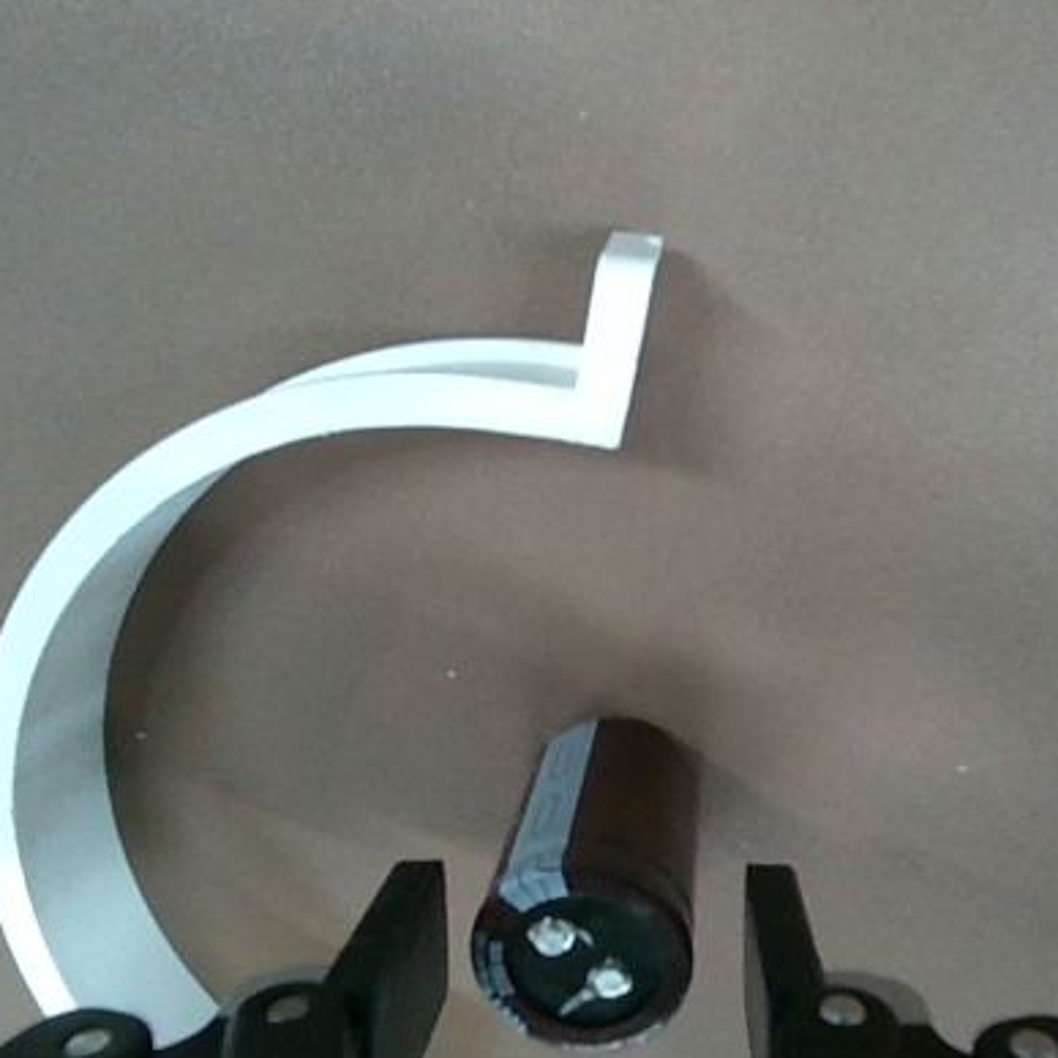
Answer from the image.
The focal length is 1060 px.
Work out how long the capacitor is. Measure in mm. 49 mm
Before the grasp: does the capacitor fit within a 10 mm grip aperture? No
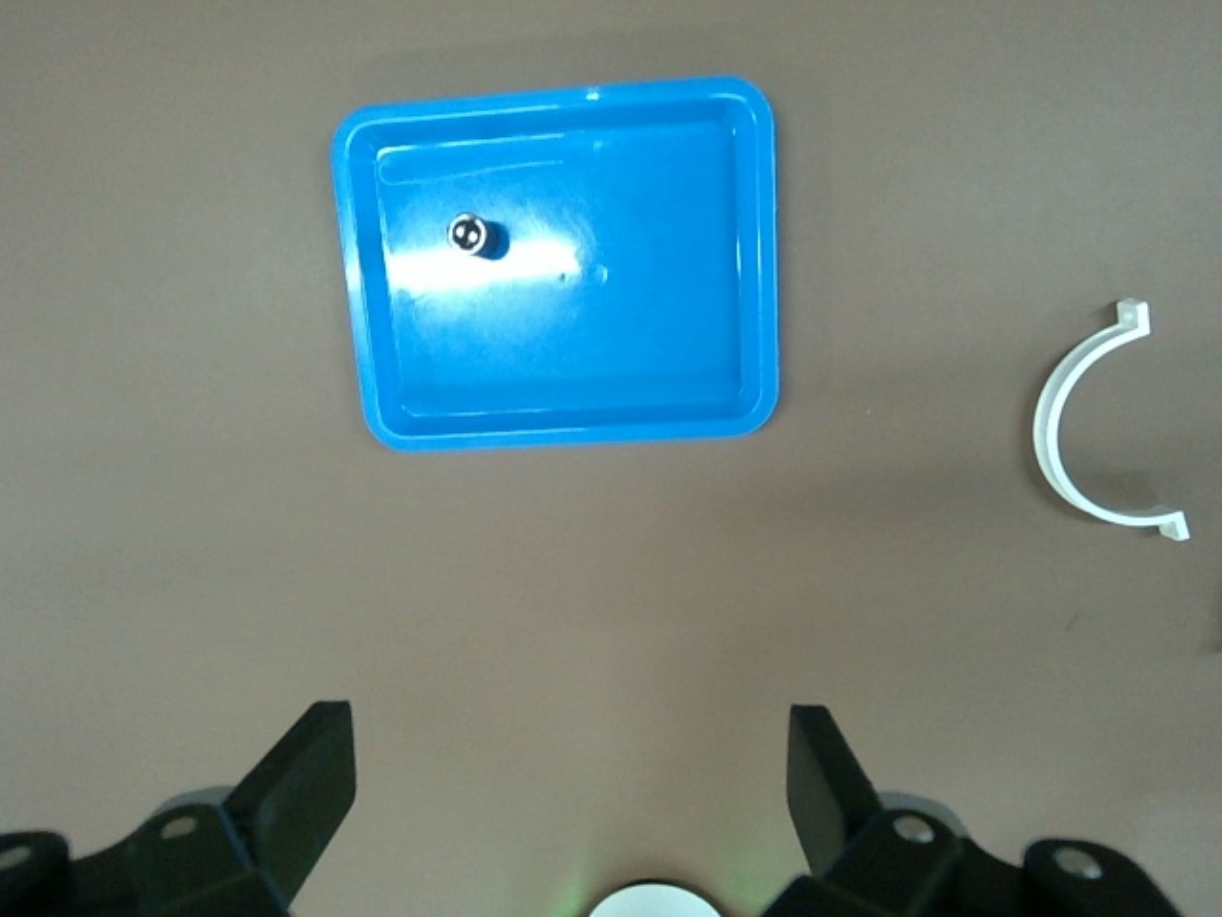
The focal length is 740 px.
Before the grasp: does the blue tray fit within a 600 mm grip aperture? Yes
